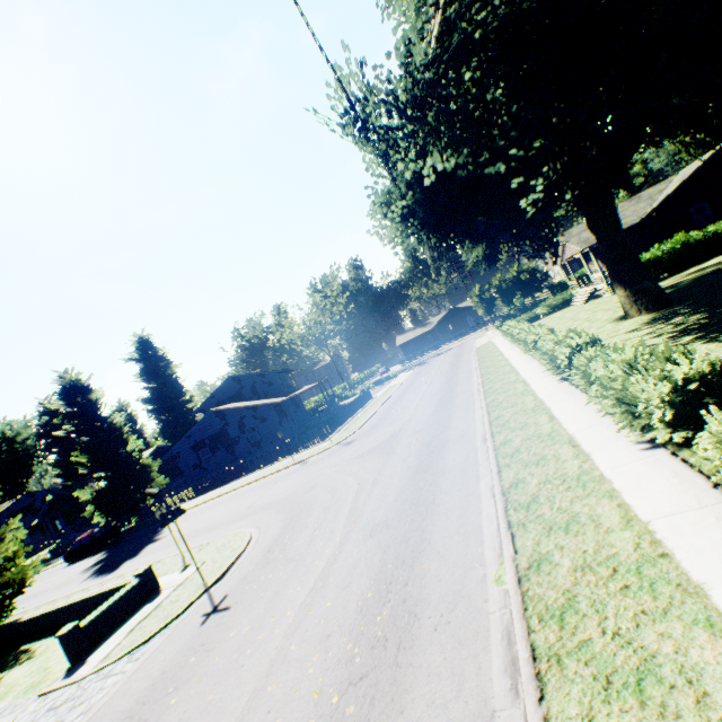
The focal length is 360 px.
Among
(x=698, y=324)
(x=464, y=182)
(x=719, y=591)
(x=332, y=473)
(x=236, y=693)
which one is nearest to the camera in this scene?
(x=719, y=591)

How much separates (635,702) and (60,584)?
30997 millimetres

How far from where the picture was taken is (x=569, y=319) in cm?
2819

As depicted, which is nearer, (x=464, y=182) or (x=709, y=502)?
(x=709, y=502)

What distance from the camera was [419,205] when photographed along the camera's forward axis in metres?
18.4

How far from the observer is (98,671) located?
29.4 feet

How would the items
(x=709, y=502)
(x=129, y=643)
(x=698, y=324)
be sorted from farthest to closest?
(x=698, y=324) → (x=129, y=643) → (x=709, y=502)

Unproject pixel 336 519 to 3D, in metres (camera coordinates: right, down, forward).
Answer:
(-0.76, 4.95, 11.27)

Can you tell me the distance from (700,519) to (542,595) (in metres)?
2.36

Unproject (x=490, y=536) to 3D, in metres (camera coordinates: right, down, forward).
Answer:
(2.46, 3.34, 6.86)

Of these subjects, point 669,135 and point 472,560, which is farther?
point 669,135

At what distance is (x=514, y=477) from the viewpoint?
27.2 feet

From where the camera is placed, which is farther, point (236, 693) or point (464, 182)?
point (464, 182)

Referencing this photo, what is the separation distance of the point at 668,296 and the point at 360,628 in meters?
22.8

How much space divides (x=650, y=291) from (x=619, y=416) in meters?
13.8

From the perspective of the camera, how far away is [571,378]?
41.3 feet

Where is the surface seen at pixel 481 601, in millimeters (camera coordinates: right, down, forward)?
(1812, 3633, 5445)

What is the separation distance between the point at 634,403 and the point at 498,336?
34372 millimetres

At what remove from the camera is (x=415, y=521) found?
877cm

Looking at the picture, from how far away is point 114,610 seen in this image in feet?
37.3

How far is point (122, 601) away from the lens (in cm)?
1165

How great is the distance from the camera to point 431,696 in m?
4.39

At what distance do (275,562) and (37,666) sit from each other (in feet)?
28.6
